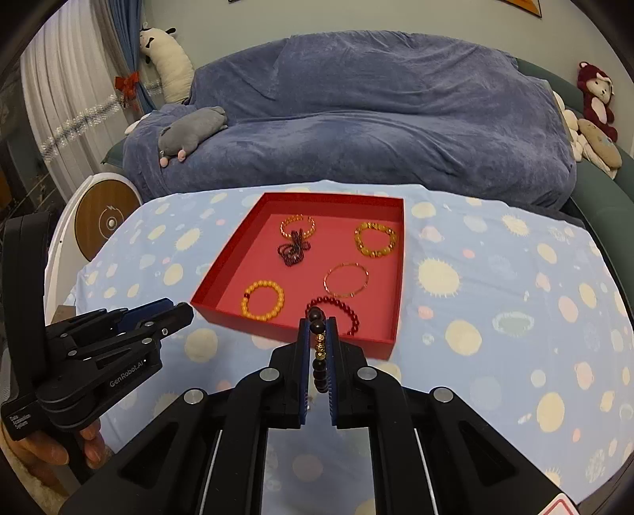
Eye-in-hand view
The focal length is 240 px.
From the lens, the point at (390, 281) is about 0.315 m away.
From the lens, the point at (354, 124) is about 0.866 m away.
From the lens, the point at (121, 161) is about 0.953 m away.
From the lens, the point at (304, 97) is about 1.053 m away.
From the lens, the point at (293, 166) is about 0.879 m away.
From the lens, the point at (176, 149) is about 0.960 m away.
